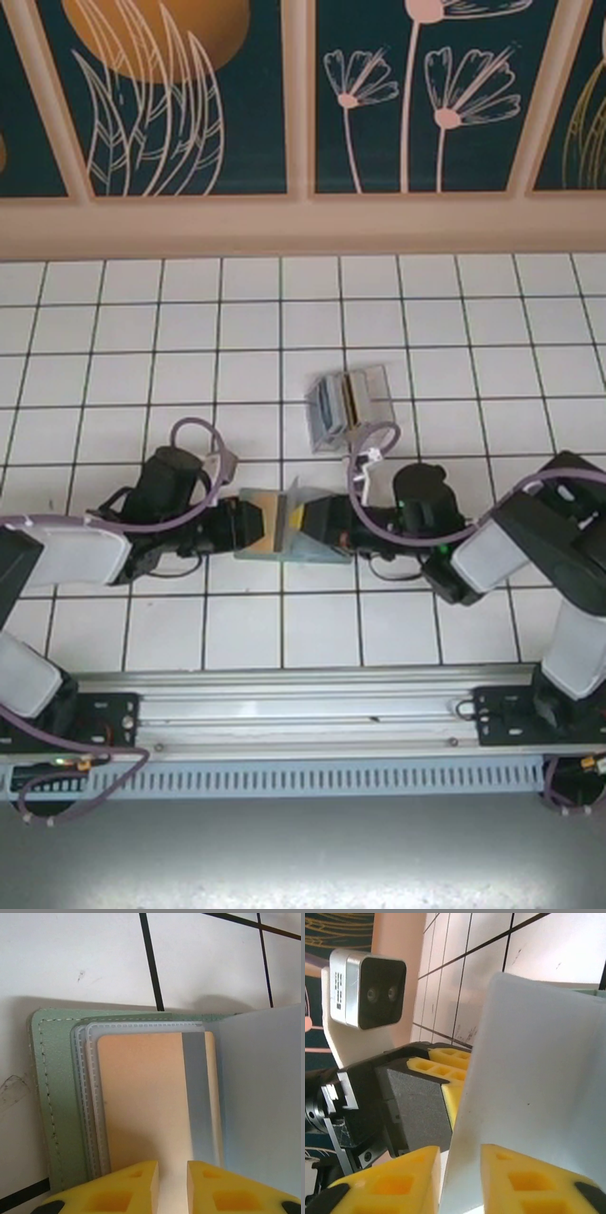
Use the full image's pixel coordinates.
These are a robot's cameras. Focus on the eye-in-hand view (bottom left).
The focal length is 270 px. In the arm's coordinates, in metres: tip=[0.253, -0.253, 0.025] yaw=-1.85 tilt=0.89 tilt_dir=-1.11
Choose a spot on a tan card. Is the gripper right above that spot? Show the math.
Tan card: pixel (143, 1101)
Where the gripper would land: (158, 1168)
Offset right in the picture ≈ -0.008 m
Offset up in the picture ≈ 0.026 m
Picture right, in the arm's axes = (cos(yaw), sin(yaw)) = (cos(-1.85), sin(-1.85)) = (-0.276, -0.961)
Picture up, in the arm's axes = (-sin(yaw), cos(yaw)) = (0.961, -0.276)
Move = offset right × picture right + offset up × picture up = -0.008 × (-0.276, -0.961) + 0.026 × (0.961, -0.276) = (0.027, 0.001) m
Goal = tip + move = (0.253, -0.253) + (0.027, 0.001) = (0.280, -0.252) m
Length of the move = √(0.027² + 0.001²) = 0.027 m
Lined up (within 0.02 m)? 0.027 ≥ 0.02, so no
